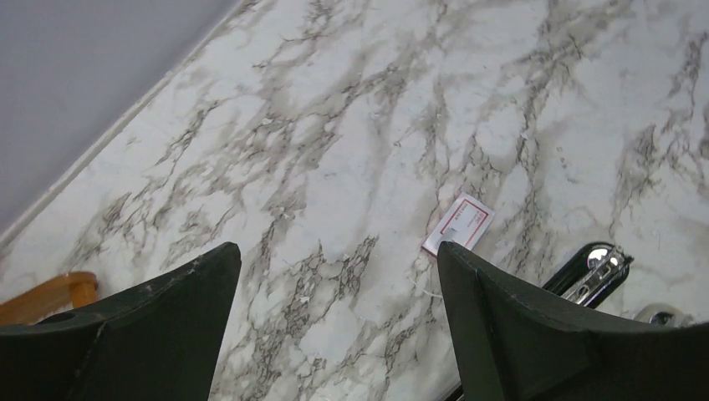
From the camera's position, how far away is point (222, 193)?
0.386m

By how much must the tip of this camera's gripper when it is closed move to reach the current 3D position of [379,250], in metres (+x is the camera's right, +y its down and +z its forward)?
(0.028, 0.025, 0.201)

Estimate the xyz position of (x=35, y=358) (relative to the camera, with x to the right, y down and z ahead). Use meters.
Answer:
(-0.047, 0.023, 0.052)

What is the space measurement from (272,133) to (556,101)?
1.028ft

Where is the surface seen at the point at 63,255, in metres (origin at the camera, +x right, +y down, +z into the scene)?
(-0.312, 0.054, 0.379)

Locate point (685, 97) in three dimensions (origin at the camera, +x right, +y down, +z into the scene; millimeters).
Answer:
(344, -113, 377)

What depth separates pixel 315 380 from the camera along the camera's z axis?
315 mm

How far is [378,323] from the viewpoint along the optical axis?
0.327 m

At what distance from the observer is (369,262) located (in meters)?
0.347

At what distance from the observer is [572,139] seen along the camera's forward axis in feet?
1.221

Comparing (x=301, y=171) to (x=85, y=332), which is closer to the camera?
(x=85, y=332)

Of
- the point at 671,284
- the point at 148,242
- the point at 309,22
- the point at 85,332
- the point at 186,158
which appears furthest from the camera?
the point at 309,22

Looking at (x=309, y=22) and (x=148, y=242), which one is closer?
(x=148, y=242)

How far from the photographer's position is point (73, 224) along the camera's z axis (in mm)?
391

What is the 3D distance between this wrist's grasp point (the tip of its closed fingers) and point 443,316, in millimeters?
210

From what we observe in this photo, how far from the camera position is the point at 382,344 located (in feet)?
1.051

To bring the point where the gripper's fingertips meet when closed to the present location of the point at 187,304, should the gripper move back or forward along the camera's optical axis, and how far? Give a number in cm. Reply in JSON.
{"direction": "back", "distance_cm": 4.9}

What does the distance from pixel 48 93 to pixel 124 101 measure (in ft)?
0.255

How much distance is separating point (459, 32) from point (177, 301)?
444 millimetres

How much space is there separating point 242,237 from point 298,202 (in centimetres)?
6.6

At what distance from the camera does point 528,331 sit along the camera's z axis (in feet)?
0.248

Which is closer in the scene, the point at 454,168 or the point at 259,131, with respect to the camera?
the point at 454,168

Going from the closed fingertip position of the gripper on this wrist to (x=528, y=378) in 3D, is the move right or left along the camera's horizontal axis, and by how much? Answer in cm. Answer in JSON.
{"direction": "right", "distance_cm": 4.3}

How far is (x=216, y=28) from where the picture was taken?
0.471 m

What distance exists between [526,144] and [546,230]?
92mm

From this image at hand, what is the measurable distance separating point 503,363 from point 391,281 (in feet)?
0.829

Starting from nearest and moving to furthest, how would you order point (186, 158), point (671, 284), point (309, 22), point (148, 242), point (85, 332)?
point (85, 332)
point (671, 284)
point (148, 242)
point (186, 158)
point (309, 22)
